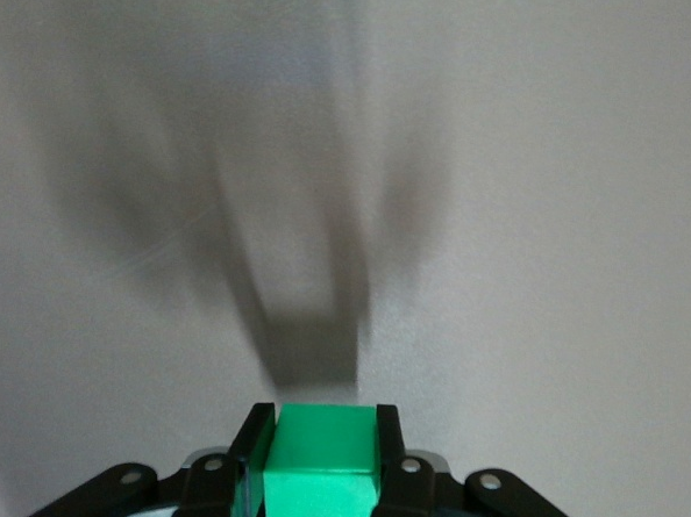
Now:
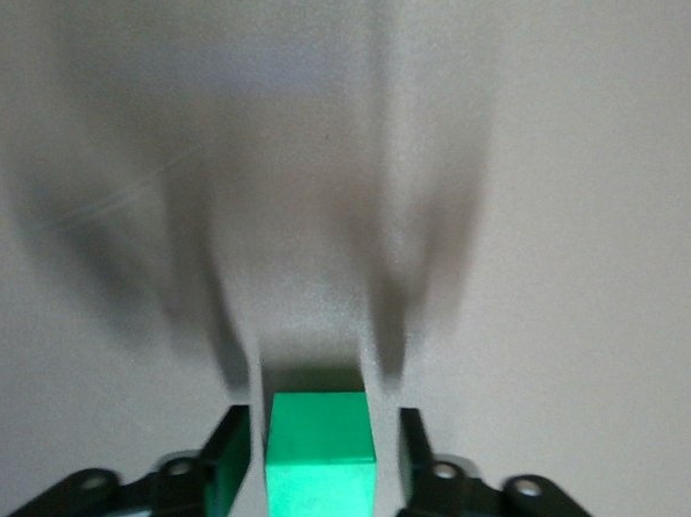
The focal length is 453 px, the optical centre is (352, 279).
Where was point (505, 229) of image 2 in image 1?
[475, 252]
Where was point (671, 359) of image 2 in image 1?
[641, 355]
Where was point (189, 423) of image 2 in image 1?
[221, 432]
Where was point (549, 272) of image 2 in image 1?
[518, 286]
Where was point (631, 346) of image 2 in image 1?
[602, 346]
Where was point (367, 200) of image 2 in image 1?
[355, 237]
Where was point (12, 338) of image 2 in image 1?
[75, 367]
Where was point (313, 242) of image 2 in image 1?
[314, 274]
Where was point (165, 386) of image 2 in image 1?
[200, 400]
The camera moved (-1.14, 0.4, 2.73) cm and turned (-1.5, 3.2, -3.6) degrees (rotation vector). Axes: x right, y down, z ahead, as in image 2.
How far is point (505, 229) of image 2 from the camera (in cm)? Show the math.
Match in image 1: (475, 252)
Lens distortion: small
With the camera's turn undone = (475, 252) rotated by (1.5, -3.2, 3.6) degrees = (450, 247)
Parallax in x = 450 - 505 = -55 px
Pixels from centre = 450 - 352 = 98 px
Depth = (focal length × move right - pixels from centre × move ahead) / parallax = (453 × (-1.14) - 98 × 2.73) / (-55) = (-516.42 - 267.54) / (-55) = -783.96 / (-55) = 14.3 cm
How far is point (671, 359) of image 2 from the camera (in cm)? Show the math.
Match in image 1: (641, 355)
Lens distortion: small
With the camera's turn undone = (641, 355) rotated by (1.5, -3.2, 3.6) degrees = (601, 357)
Parallax in x = 601 - 671 = -70 px
Pixels from centre = 601 - 352 = 249 px
Depth = (focal length × move right - pixels from centre × move ahead) / parallax = (453 × (-1.14) - 249 × 2.73) / (-70) = (-516.42 - 679.77) / (-70) = -1196.19 / (-70) = 17.1 cm
